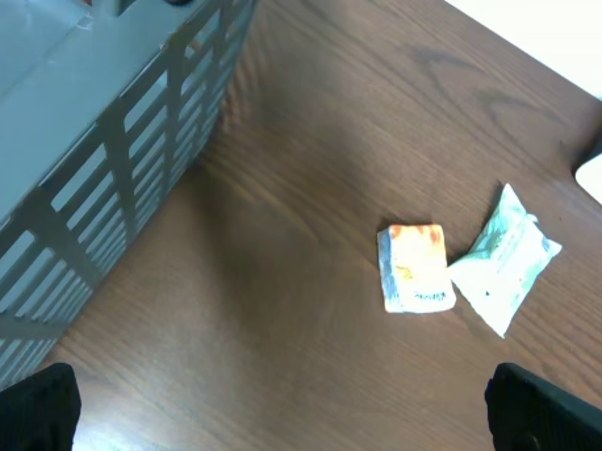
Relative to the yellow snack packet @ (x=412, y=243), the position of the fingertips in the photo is lower.
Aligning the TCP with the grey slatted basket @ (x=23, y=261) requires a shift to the left.
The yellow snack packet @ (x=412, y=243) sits 29.9 cm from the gripper's fingertips.
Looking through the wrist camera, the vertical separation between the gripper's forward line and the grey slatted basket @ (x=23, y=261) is 0.2 cm up.
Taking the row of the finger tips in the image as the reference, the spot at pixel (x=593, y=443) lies below it.
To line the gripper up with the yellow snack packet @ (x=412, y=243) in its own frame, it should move 11.5 cm right and 9.5 cm down.
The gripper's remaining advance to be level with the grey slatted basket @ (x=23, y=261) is 5.4 cm.
